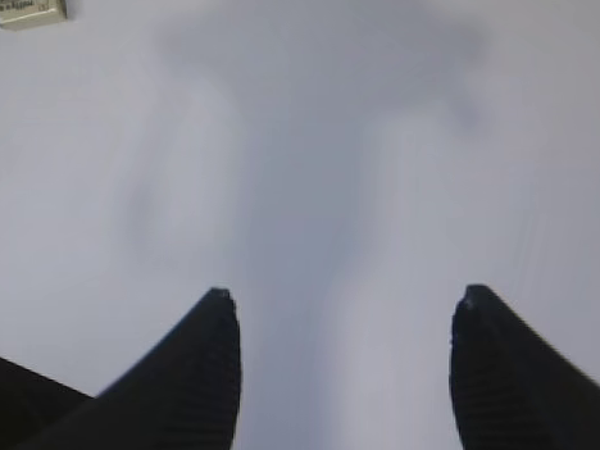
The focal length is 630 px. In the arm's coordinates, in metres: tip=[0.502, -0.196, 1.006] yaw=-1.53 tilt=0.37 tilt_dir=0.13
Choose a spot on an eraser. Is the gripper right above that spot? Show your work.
Eraser: pixel (28, 1)
Spot straight below the gripper: (346, 196)
Offset right in the picture ≈ -0.163 m
Offset up in the picture ≈ 0.102 m
Picture right, in the arm's axes = (cos(yaw), sin(yaw)) = (cos(-1.53), sin(-1.53)) = (0.041, -0.999)
Picture up, in the arm's axes = (-sin(yaw), cos(yaw)) = (0.999, 0.041)
Move = offset right · picture right + offset up · picture up = -0.163 · (0.041, -0.999) + 0.102 · (0.999, 0.041) = (0.095, 0.167) m
Goal = tip + move = (0.502, -0.196) + (0.095, 0.167) = (0.597, -0.029) m
Length of the move = √(0.095² + 0.167²) = 0.192 m
Lined up (within 0.02 m)? 0.192 ≥ 0.02, so no
